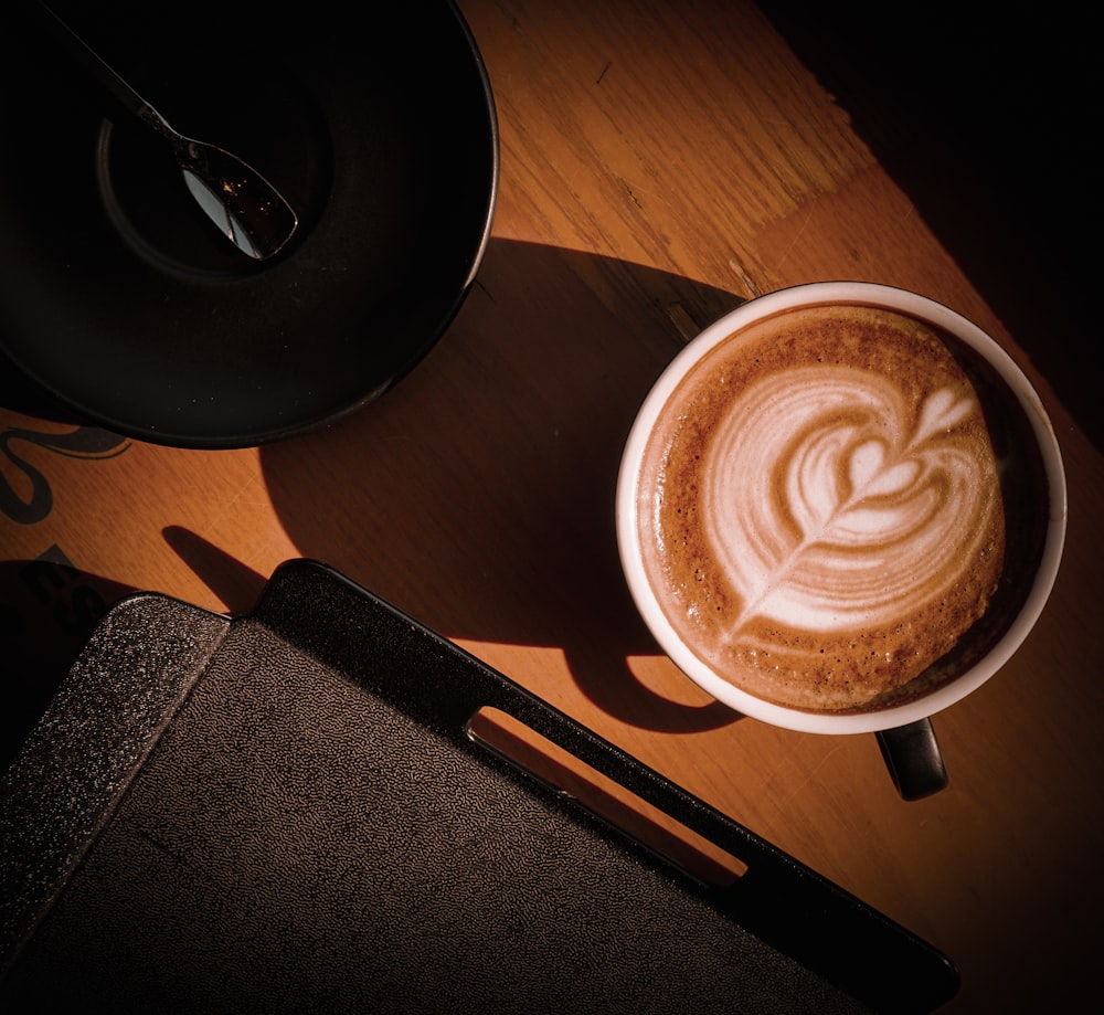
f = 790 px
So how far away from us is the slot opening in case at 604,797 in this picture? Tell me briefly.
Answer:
19.6 centimeters, roughly.
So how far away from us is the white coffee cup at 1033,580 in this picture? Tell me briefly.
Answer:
17.0 centimeters, roughly.
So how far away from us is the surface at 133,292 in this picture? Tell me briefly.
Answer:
18.2 centimeters, roughly.
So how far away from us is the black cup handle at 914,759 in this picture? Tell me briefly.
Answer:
17.4 centimeters, roughly.
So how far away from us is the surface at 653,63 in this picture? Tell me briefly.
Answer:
18.8 centimeters, roughly.
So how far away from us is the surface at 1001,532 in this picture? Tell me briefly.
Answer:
17.9 centimeters, roughly.
